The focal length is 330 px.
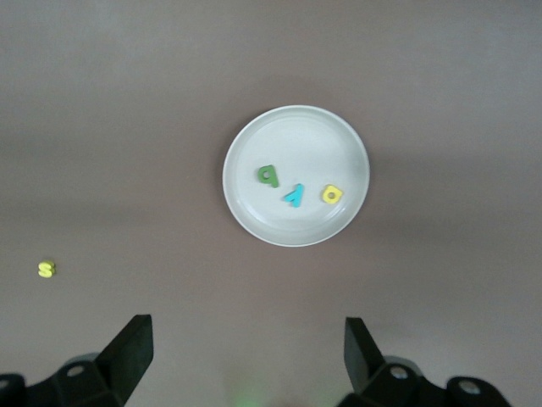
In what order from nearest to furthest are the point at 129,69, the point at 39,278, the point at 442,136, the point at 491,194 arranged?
the point at 129,69
the point at 442,136
the point at 491,194
the point at 39,278

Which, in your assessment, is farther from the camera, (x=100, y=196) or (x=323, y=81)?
(x=100, y=196)

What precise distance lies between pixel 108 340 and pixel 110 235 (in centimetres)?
20.2

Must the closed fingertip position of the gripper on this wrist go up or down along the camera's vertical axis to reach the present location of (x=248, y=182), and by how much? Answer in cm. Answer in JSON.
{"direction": "up", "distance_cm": 9.1}

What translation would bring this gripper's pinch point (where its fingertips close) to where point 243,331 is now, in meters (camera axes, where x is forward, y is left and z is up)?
(0.393, 0.040, -0.155)

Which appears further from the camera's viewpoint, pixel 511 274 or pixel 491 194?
pixel 511 274

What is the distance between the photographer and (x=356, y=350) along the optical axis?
0.13 meters

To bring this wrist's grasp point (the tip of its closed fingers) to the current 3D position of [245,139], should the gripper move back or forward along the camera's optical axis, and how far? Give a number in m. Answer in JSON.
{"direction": "forward", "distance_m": 0.273}

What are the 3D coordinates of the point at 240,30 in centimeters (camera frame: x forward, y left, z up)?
(40.7, 4.0, 21.8)

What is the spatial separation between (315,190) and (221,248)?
0.17 m

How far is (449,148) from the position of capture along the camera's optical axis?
46.1 cm

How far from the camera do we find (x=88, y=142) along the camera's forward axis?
1.471 ft

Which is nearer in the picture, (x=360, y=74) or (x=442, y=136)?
(x=360, y=74)

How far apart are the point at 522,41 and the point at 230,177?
417 mm

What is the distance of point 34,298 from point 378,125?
600 mm

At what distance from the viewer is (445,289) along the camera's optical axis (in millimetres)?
536

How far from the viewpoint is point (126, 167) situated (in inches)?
18.14

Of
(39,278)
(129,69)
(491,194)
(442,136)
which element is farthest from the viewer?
(39,278)

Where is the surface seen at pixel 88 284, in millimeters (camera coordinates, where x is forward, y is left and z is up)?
(523, 297, -128)

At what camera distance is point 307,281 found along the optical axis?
52.7cm

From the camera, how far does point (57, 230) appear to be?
491mm

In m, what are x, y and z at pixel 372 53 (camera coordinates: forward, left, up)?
(0.418, -0.127, 0.194)

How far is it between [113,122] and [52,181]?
129 mm

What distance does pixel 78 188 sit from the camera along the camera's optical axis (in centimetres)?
47.0

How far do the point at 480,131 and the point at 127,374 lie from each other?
50.6 cm

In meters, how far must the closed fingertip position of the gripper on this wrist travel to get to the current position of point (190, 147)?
0.34

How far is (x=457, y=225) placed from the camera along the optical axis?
0.50 metres
